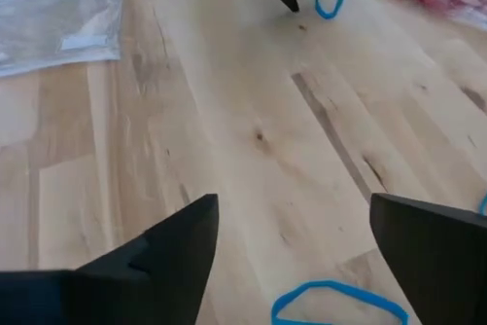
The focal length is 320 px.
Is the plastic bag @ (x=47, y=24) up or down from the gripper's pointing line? up
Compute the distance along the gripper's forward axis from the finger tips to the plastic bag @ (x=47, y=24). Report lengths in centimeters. 27.1
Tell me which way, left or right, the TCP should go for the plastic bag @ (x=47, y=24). left
